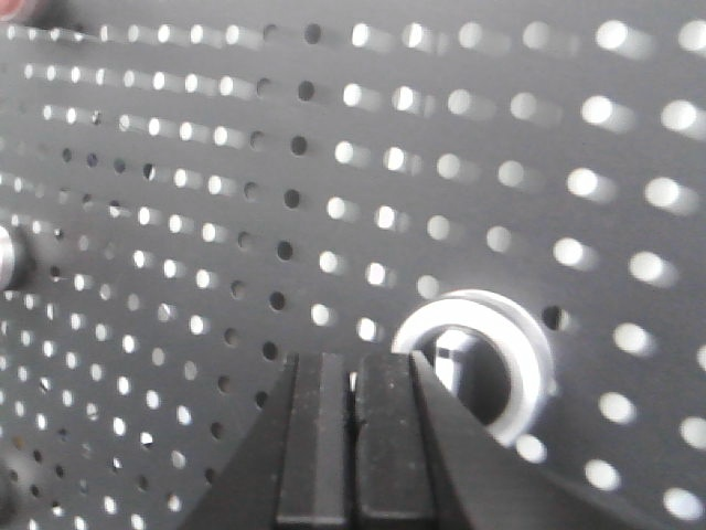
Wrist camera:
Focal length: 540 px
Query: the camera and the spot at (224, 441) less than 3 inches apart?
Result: no
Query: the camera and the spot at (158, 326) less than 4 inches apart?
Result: no
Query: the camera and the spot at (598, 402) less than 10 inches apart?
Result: yes
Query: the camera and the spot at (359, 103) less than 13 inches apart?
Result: yes
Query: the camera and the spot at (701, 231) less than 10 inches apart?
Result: yes
